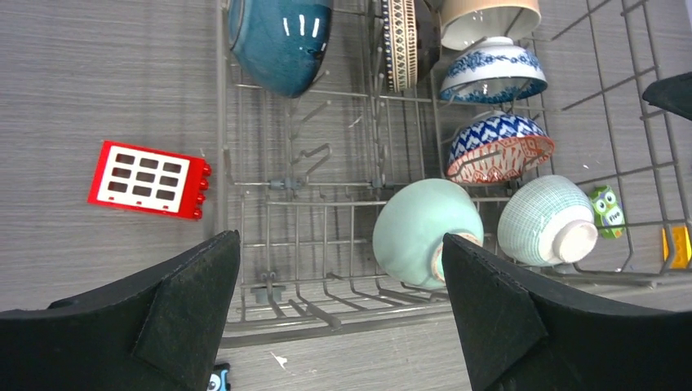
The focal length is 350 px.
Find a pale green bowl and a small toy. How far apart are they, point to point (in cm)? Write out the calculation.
Pale green bowl: at (428, 211), depth ≈ 33.1 cm
Small toy: at (150, 181), depth ≈ 34.6 cm
Offset in the image plane ≈ 27.2 cm
Depth offset = 34.6 − 33.1 = 1.5 cm
Straight-line distance = √(offset in the image plane² + depth offset²) = √(27.2² + 1.5²) = 27.2 cm
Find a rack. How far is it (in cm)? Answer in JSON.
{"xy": [277, 167], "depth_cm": 41.4}
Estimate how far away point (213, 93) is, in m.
0.408
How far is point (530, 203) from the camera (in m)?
0.378
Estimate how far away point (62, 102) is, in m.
0.366
